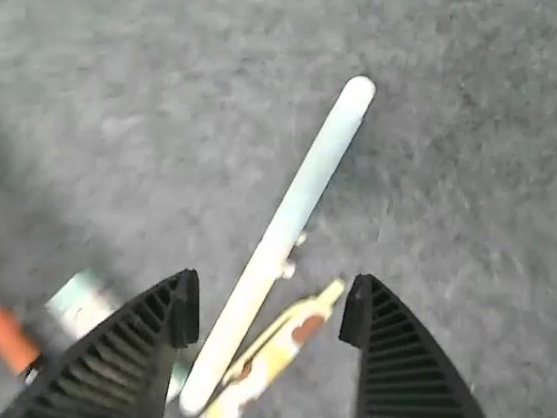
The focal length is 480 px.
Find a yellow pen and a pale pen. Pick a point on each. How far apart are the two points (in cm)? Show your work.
Yellow pen: pixel (258, 369), depth ~ 18.4 cm
Pale pen: pixel (287, 223), depth ~ 19.2 cm
Difference in the image plane ~ 5.6 cm
Depth difference = 19.2 - 18.4 = 0.8 cm
Total distance = sqrt(difference in the image plane**2 + depth difference**2) = sqrt(5.6**2 + 0.8**2) = 5.7 cm
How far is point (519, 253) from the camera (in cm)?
18.7
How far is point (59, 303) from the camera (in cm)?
18.4
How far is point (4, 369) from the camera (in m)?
0.200
